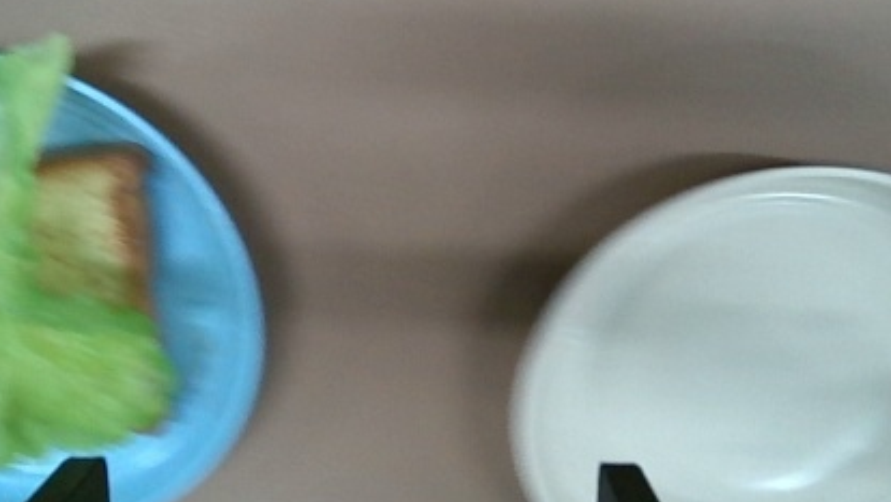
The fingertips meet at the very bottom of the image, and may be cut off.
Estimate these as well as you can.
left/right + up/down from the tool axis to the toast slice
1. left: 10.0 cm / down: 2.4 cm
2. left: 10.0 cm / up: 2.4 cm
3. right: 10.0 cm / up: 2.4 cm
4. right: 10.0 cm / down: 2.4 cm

2. left: 10.0 cm / up: 2.4 cm

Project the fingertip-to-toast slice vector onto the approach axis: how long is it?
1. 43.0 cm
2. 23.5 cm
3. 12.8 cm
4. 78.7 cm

3. 12.8 cm

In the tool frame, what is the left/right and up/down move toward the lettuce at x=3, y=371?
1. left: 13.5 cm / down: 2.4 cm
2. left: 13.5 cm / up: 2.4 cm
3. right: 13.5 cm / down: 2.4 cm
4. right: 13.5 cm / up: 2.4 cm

1. left: 13.5 cm / down: 2.4 cm

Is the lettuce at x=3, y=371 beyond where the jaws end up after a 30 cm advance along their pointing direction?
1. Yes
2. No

2. No

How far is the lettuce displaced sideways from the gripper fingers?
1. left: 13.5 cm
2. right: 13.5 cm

1. left: 13.5 cm

